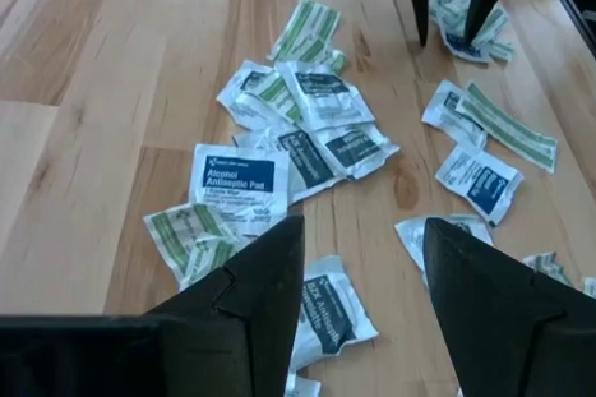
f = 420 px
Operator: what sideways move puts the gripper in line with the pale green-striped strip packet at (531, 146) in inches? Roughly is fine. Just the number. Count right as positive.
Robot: 6
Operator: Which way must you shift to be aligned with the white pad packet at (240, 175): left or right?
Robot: left
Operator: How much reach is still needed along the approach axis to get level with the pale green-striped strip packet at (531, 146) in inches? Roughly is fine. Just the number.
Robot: 8
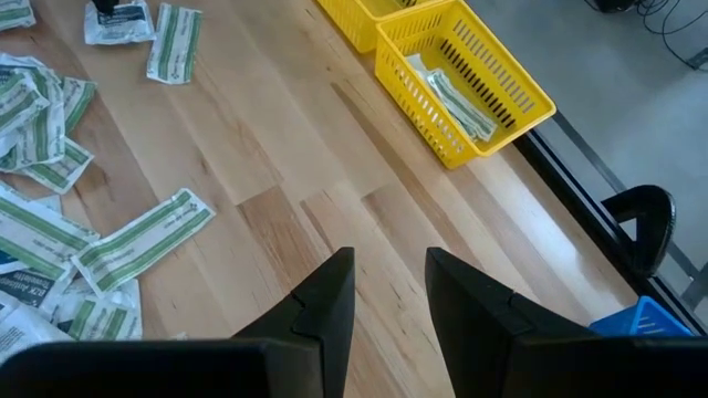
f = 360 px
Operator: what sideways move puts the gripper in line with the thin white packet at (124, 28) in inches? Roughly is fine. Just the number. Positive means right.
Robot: -8
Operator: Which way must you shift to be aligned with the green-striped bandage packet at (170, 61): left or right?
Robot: left
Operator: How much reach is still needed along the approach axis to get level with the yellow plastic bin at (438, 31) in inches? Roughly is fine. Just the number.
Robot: 13
